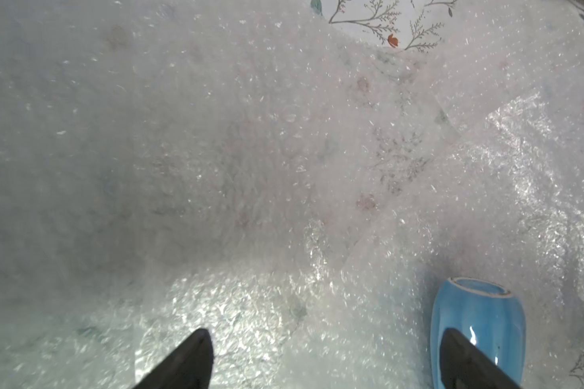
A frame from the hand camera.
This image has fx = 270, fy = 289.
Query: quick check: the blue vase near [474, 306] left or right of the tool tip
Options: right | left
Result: right
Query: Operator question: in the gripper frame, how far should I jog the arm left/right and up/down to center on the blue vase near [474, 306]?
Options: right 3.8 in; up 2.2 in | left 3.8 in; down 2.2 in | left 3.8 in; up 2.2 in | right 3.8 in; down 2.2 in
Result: right 3.8 in; down 2.2 in
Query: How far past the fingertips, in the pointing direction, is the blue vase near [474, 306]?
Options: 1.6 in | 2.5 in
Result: 2.5 in
